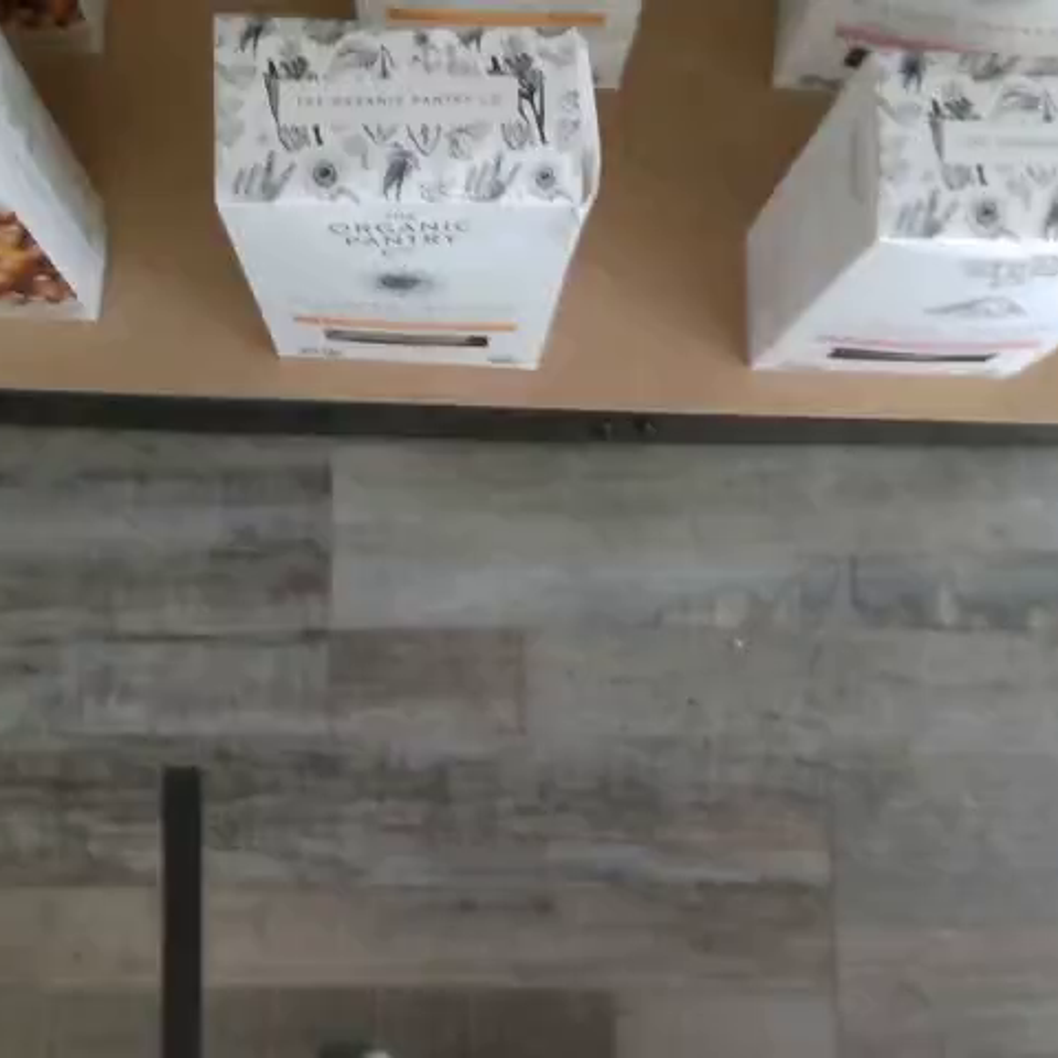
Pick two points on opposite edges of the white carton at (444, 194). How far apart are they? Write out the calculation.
True size ≈ 12.1 cm
Edge pixels: (216, 185), (591, 201)
Size in the image = √((591 - 216)² + (201 - 185)²) = 375 px
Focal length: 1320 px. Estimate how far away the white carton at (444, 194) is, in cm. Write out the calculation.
Distance = focal length × true size / size in the image = 1320 × 12.1 / 375 = 42.6 cm
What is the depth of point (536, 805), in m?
0.655
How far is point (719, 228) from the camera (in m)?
0.624
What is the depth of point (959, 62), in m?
0.442
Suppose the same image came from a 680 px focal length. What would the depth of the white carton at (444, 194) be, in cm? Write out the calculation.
Distance = focal length × true size / size in the image = 680 × 12.1 / 375 = 21.9 cm
